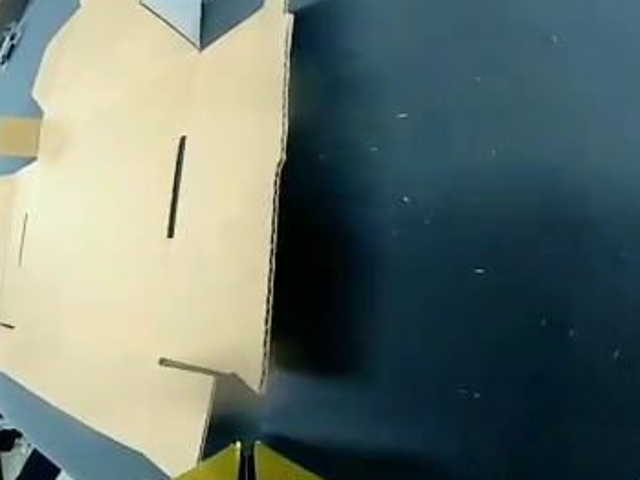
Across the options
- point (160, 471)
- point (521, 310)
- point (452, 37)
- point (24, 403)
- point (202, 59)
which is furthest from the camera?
point (24, 403)

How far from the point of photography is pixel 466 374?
85 mm

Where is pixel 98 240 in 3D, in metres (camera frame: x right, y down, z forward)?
(-0.110, -0.003, 0.171)

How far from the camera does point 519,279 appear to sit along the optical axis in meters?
0.084

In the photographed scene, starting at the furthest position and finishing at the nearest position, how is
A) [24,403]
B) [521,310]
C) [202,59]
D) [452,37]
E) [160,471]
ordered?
[24,403] > [202,59] > [160,471] > [452,37] > [521,310]

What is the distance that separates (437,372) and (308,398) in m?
0.038

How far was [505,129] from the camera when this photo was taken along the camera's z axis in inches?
3.62

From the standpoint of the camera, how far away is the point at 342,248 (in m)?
0.107

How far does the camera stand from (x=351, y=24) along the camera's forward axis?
121mm

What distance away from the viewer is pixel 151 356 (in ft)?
0.443

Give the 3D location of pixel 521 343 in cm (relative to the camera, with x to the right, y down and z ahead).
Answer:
(4.9, 2.2, 8.0)

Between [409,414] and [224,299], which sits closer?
[409,414]

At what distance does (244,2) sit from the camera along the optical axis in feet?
0.500

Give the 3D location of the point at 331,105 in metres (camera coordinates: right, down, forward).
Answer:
(0.005, -0.043, 0.119)

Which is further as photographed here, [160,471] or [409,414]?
[160,471]

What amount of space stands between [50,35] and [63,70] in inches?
6.15

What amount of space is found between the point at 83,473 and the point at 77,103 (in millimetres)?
243

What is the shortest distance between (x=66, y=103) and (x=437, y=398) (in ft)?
0.979

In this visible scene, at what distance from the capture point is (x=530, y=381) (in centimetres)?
7.7

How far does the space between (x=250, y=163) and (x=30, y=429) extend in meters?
0.248

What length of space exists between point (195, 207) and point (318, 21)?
0.280ft

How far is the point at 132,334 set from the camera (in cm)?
14.4

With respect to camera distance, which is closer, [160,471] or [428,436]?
[428,436]
